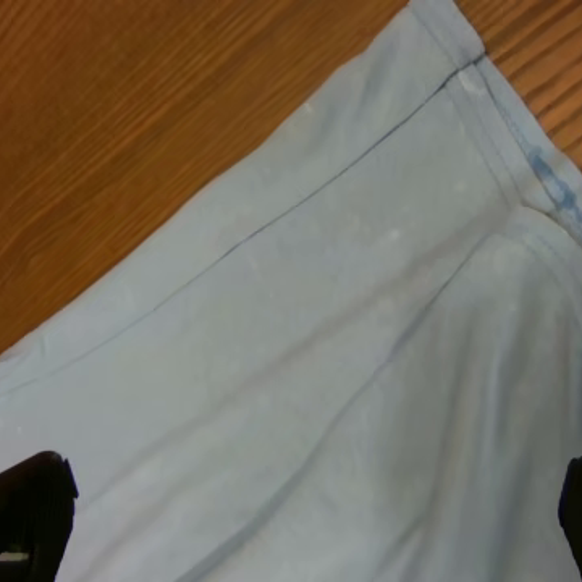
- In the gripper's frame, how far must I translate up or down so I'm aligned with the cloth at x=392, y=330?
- down by 5 cm
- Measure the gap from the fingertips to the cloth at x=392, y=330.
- 16 cm
